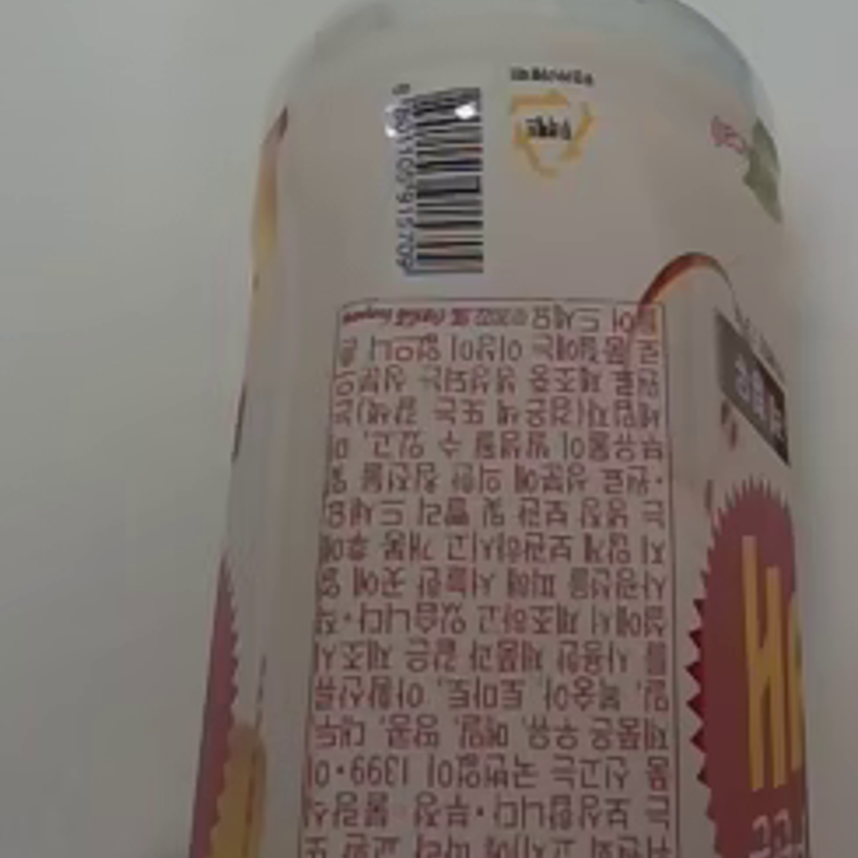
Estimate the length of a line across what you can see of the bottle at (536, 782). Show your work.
True span ≈ 6.4 cm
Endpoints: (201, 782), (803, 782)
Apparent span = 803 - 201 = 602 px
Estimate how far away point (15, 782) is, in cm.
19.2
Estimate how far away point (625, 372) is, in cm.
14.0
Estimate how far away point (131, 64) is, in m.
0.238
